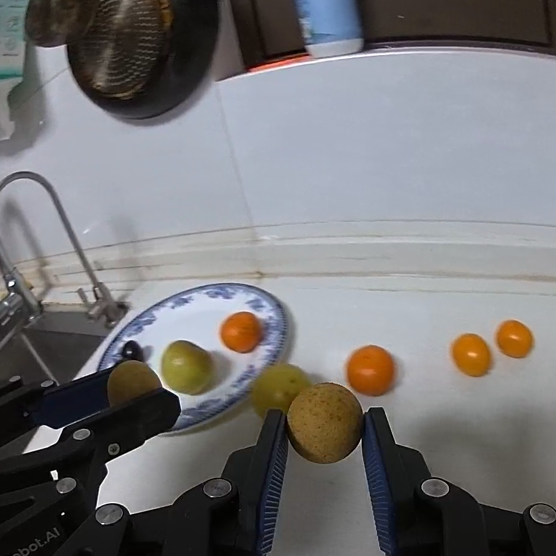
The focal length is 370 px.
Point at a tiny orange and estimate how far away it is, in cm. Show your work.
Pixel: (370, 368)
Opposite edges: (370, 345), (370, 395)
Span in the image = 395 - 345 = 50 px
True span ≈ 3.8 cm
Depth = focal length · true span / span in the image = 370 · 3.8 / 50 = 28.1 cm
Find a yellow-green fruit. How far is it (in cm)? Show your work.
Pixel: (323, 417)
Opposite edges: (325, 383), (325, 463)
Span in the image = 463 - 383 = 80 px
True span ≈ 2.6 cm
Depth = focal length · true span / span in the image = 370 · 2.6 / 80 = 12.0 cm
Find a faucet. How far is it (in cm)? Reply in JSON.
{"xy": [106, 307], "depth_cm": 45.0}
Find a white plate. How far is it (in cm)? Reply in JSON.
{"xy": [192, 315], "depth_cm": 40.7}
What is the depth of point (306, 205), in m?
0.398
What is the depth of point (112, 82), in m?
0.291
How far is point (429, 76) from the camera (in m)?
0.275
